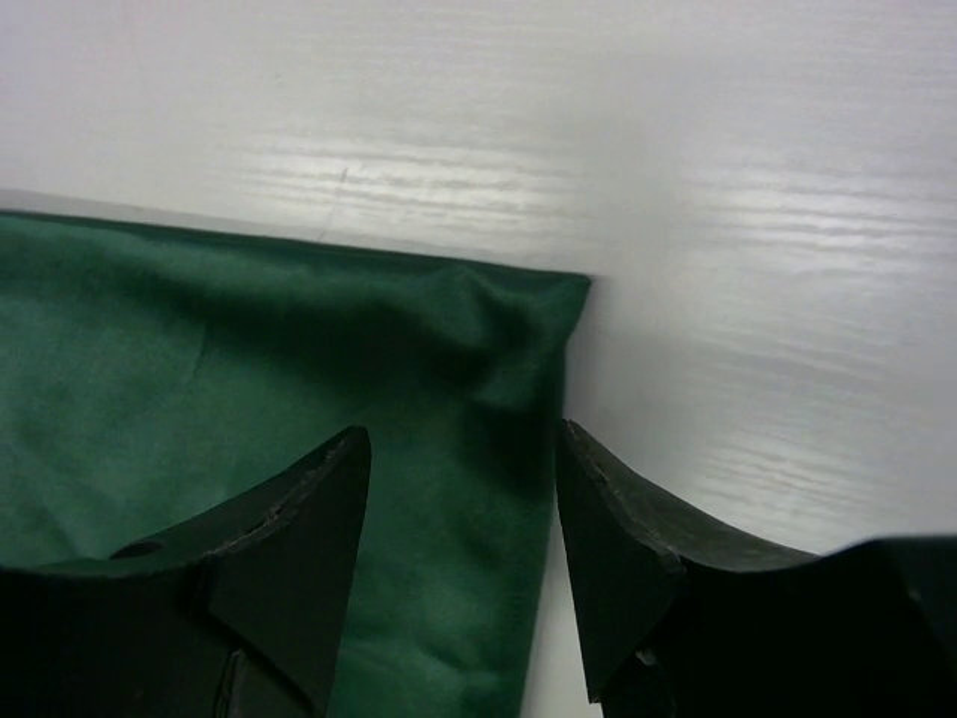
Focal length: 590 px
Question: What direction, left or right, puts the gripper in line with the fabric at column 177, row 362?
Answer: left

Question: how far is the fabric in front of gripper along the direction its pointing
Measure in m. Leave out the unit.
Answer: 0.047

